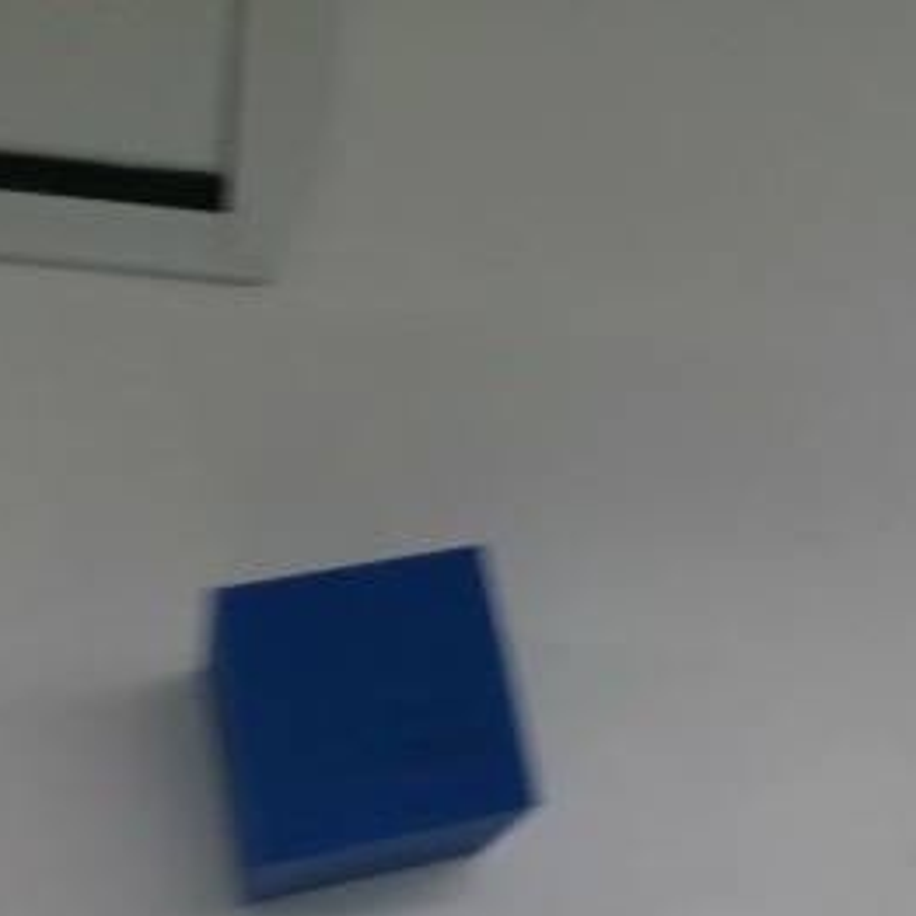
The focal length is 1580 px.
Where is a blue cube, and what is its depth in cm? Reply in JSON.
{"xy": [368, 718], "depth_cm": 25.1}
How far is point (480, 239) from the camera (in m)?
0.33
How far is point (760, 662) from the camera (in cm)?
31.2
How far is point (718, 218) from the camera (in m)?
0.33
